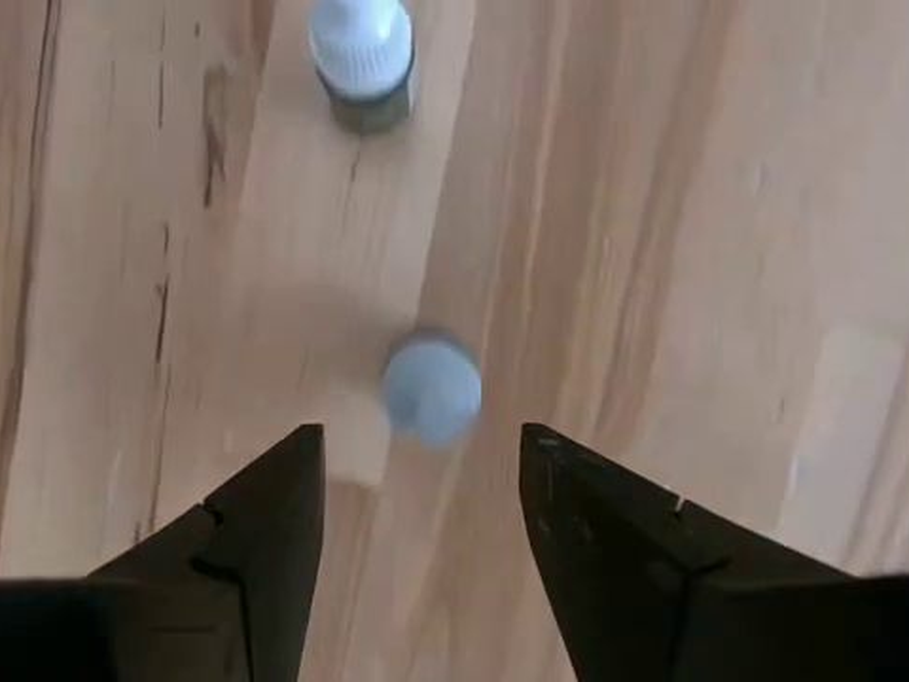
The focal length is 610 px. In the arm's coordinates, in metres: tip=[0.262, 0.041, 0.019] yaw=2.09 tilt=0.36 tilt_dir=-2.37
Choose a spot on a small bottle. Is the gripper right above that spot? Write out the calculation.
Small bottle: pixel (362, 35)
Where the gripper would land: (426, 421)
Offset right in the image: about -0.011 m
Offset up in the image: about 0.068 m
Image right, in the arm's axes = (cos(yaw), sin(yaw)) = (cos(2.09), sin(2.09)) = (-0.496, 0.868)
Image up, in the arm's axes = (-sin(yaw), cos(yaw)) = (-0.868, -0.496)
Move = offset right * image right + offset up * image up = -0.011 * (-0.496, 0.868) + 0.068 * (-0.868, -0.496) = (-0.054, -0.043) m
Target = tip + move = (0.262, 0.041) + (-0.054, -0.043) = (0.208, -0.002) m
Distance to move = sqrt((-0.054)^2 + (-0.043)^2) = 0.069 m
Lined up (within 0.02 m)? 0.069 >= 0.02, so no
